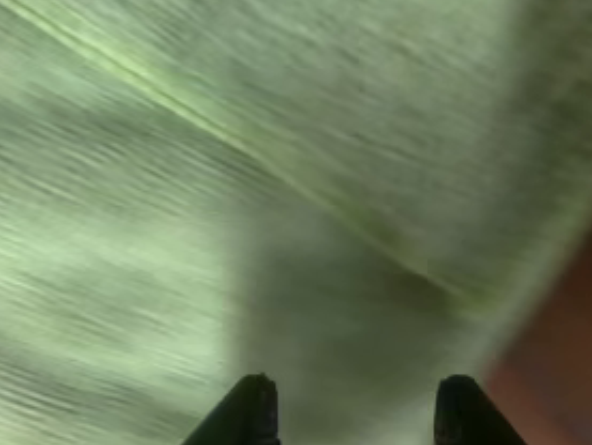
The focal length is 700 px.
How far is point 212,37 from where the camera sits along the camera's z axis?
0.098 metres

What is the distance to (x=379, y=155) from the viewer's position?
0.110 metres

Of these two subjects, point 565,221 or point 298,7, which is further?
point 565,221

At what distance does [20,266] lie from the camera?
0.103 metres

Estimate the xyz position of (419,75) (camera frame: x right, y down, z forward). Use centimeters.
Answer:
(2.0, -2.3, 10.7)

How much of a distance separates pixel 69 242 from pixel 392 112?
52 millimetres

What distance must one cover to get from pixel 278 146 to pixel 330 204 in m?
0.013

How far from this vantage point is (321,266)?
0.114 meters

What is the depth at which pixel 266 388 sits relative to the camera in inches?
3.62

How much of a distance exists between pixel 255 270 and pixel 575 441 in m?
0.077

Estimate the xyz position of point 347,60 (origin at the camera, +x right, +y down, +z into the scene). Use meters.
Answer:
(0.008, -0.025, 0.104)

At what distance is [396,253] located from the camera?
11.6 cm

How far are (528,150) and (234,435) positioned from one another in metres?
0.070

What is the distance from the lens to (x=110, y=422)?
114mm

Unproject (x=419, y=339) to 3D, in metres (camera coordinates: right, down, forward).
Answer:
(0.022, 0.020, 0.122)

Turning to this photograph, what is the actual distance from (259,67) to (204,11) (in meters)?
0.011

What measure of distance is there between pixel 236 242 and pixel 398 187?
0.090 feet

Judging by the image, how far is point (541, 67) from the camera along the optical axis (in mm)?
111

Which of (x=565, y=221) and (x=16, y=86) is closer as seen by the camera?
(x=16, y=86)

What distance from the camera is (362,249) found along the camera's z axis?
0.376ft

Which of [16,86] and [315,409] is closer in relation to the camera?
[16,86]
